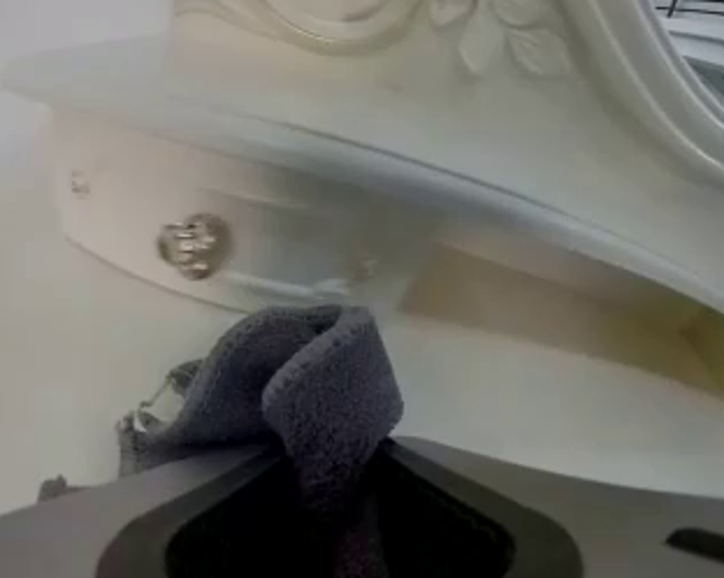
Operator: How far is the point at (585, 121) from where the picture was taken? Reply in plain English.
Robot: From where the picture was taken, the point at (585, 121) is about 19.8 cm away.
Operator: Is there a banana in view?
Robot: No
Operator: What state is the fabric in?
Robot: It is bunched up and folded over in the gripper.
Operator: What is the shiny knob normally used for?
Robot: Pulling
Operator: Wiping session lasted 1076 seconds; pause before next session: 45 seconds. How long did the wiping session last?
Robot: The wiping session lasted 1076 seconds.
